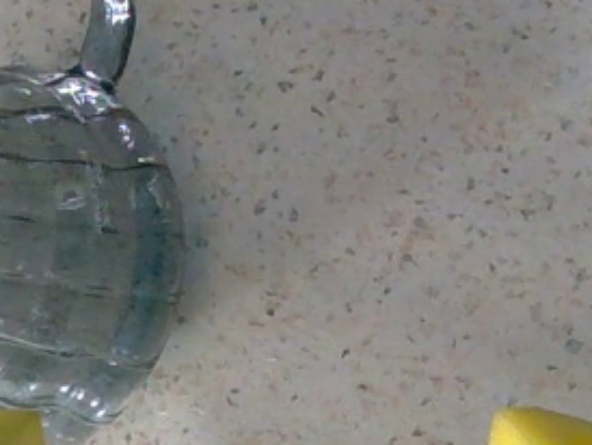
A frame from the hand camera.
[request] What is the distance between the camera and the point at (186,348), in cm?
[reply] 22.8 cm.
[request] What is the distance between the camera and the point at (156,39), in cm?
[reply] 24.6 cm.
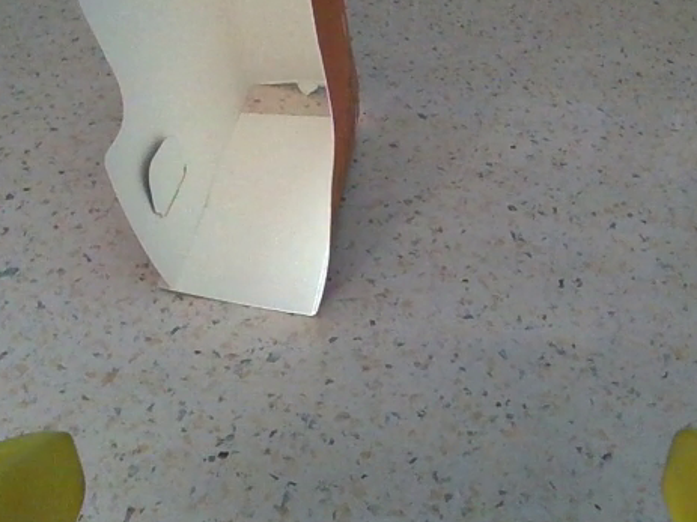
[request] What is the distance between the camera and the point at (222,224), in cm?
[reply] 22.3 cm.
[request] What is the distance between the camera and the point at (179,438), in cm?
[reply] 17.1 cm.
